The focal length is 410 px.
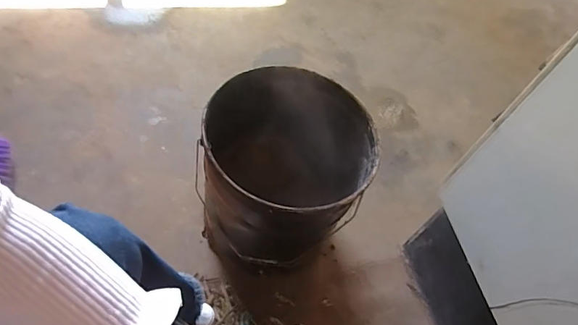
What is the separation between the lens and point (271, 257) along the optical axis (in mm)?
794

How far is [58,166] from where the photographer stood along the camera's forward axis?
3.255ft

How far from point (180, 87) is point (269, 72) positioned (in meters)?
0.527

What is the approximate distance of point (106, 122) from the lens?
3.575ft

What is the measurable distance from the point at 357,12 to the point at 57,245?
1.459 meters

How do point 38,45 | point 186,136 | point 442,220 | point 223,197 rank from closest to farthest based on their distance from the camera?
point 223,197, point 442,220, point 186,136, point 38,45

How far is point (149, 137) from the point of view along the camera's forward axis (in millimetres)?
1081

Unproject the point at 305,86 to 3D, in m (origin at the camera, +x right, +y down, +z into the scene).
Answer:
(0.031, -0.143, 0.776)

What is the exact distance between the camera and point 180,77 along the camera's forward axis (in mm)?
1247

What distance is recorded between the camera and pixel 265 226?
2.282 feet

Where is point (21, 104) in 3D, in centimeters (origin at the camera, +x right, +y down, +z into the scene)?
(-75.6, -16.4, 114.1)

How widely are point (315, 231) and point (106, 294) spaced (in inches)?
17.76

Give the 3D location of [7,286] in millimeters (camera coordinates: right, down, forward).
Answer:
(-199, 88, 284)

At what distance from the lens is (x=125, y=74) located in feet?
3.974

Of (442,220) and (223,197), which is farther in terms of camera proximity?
(442,220)

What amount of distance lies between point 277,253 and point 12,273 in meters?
0.545

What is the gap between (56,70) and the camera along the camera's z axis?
1188 mm

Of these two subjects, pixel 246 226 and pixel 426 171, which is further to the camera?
pixel 426 171

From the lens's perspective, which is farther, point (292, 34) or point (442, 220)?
point (292, 34)

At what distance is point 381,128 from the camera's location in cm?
133.5

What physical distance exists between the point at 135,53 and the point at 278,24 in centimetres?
49.5

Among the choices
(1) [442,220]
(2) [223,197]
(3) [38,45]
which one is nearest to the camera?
(2) [223,197]

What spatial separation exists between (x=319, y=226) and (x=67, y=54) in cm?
99.4
